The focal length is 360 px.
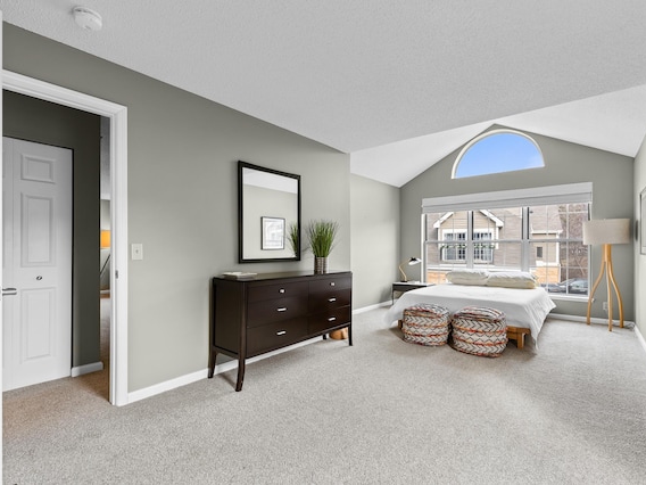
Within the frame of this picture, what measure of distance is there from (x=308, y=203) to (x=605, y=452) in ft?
10.4

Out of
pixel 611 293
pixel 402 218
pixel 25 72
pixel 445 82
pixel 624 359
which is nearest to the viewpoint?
pixel 25 72

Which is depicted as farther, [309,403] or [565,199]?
[565,199]

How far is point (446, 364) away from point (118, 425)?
2656 mm

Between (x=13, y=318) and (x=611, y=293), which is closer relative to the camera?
(x=13, y=318)

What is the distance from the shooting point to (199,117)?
3044 mm

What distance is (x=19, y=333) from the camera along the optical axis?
9.46 feet

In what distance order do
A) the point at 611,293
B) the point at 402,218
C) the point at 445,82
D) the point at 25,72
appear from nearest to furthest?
the point at 25,72
the point at 445,82
the point at 611,293
the point at 402,218

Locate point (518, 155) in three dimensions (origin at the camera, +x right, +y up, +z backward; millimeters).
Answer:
(3277, 1458, -5897)

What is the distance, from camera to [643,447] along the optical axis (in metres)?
1.93

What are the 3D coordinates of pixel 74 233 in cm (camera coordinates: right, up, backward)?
(-216, 7, -318)

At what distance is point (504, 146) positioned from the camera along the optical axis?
605cm

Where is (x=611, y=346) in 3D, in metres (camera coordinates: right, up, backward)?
(3.24, -1.17, -3.91)

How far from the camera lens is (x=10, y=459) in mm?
1910

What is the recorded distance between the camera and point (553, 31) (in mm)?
2076

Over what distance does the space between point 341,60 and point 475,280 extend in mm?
4209

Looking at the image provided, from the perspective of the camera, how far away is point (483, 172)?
6.22 m

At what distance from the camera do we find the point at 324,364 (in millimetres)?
3387

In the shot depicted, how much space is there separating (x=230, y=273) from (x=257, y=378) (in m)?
0.92

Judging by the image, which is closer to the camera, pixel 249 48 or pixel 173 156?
pixel 249 48

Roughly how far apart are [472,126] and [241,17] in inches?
186

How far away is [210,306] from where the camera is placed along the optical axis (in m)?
3.13

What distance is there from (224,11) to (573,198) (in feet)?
18.3
